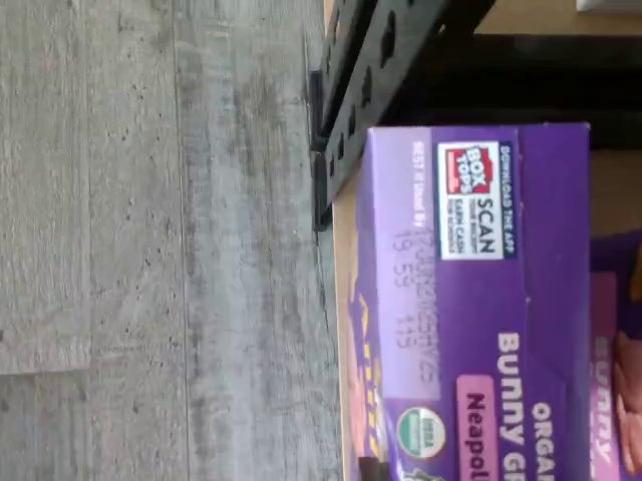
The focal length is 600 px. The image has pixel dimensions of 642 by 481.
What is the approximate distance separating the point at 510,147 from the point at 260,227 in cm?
28.2

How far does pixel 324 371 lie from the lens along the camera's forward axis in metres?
0.391

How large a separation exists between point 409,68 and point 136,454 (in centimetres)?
31.3

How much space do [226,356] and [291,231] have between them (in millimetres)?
90

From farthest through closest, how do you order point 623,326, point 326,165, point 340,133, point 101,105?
point 101,105, point 326,165, point 340,133, point 623,326

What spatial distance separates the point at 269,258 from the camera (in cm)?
39.5

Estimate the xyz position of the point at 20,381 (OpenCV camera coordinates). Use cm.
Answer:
(-18.7, 7.8, 36.8)

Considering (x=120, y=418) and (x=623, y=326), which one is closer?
(x=623, y=326)

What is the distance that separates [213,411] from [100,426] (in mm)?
67

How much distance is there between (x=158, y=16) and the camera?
0.402 metres

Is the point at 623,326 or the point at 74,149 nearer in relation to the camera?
the point at 623,326

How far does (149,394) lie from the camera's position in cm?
37.6

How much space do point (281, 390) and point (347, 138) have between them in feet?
0.637

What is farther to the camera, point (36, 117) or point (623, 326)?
point (36, 117)

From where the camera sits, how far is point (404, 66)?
0.485 feet

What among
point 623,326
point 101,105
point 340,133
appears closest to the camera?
point 623,326

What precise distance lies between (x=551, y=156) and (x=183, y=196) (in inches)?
11.88

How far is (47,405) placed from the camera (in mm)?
368

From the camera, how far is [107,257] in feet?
1.253

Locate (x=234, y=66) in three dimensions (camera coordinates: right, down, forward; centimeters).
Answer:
(-6.4, -12.3, 40.5)

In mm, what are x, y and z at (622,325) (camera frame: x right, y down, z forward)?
(116, 29, 240)

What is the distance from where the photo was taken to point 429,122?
0.282 metres

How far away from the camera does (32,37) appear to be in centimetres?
39.1
